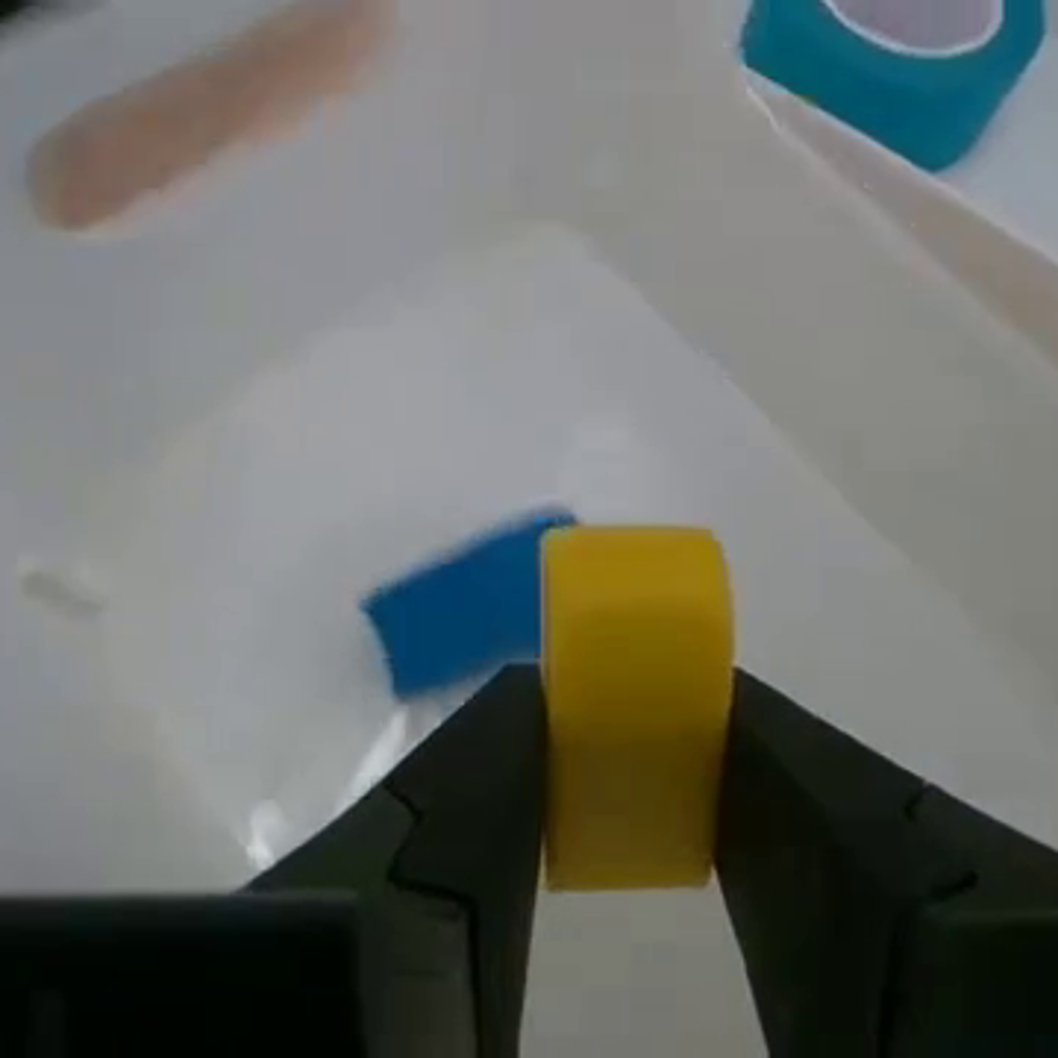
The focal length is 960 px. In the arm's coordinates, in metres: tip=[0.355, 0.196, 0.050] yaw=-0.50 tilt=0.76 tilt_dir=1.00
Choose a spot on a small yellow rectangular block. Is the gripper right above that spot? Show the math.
Small yellow rectangular block: pixel (636, 583)
Going straight down, the gripper lands at: (629, 704)
Gap right in the picture: about -0.003 m
Gap up in the picture: about 0.006 m
Picture right, in the arm's axes = (cos(yaw), sin(yaw)) = (cos(-0.50), sin(-0.50)) = (0.878, -0.479)
Picture up, in the arm's axes = (-sin(yaw), cos(yaw)) = (0.479, 0.878)
Move = gap right * picture right + gap up * picture up = -0.003 * (0.878, -0.479) + 0.006 * (0.479, 0.878) = (0.000, 0.007) m
Goal = tip + move = (0.355, 0.196) + (0.000, 0.007) = (0.355, 0.203) m
Distance to move = sqrt(0.000^2 + 0.007^2) = 0.007 m
Lined up (within 0.02 m)? 0.007 < 0.02, so yes
